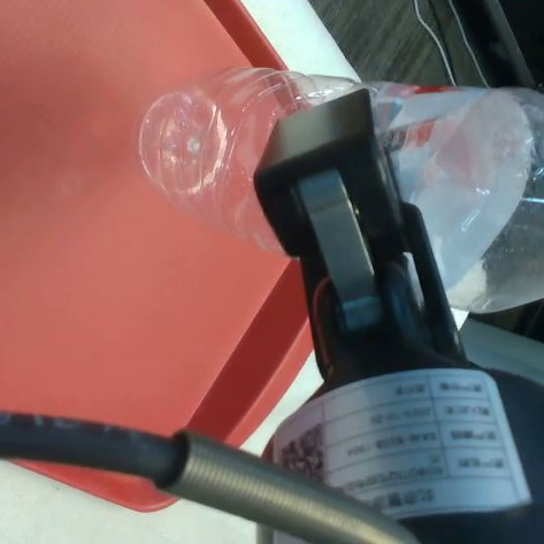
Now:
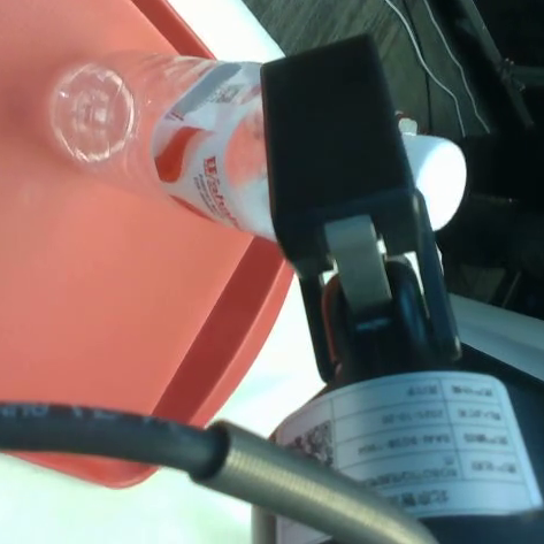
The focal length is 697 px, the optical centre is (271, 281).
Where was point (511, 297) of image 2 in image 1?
[534, 326]
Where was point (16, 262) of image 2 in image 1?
[51, 266]
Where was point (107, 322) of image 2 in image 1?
[141, 334]
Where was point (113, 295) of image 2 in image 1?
[149, 305]
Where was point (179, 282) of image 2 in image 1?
[218, 295]
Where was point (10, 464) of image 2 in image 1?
[32, 482]
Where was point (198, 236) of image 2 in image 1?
[239, 247]
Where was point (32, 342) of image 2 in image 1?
[62, 352]
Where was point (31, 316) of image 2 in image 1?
[63, 325]
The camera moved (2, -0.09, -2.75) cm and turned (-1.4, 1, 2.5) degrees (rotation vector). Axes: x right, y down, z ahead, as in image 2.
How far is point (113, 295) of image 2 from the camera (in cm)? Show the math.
In image 1: (149, 305)
Lens distortion: small
With the camera's turn undone = (149, 305) rotated by (1.4, -1, -2.5) degrees = (137, 294)
Parallax in x = 137 - 113 = 24 px
Pixels from centre = 137 - 271 = -134 px
Depth = (focal length * move right - pixels from centre * move ahead) / parallax = (697 * 2 - (-134) * (-2.75)) / 24 = (1394 - 368.5) / 24 = 1025.5 / 24 = 42.7 cm
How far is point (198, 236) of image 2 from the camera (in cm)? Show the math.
In image 1: (239, 247)
Lens distortion: small
With the camera's turn undone = (239, 247) rotated by (1.4, -1, -2.5) degrees = (225, 232)
Parallax in x = 225 - 198 = 27 px
Pixels from centre = 225 - 271 = -46 px
Depth = (focal length * move right - pixels from centre * move ahead) / parallax = (697 * 2 - (-46) * (-2.75)) / 27 = (1394 - 126.5) / 27 = 1267.5 / 27 = 46.9 cm
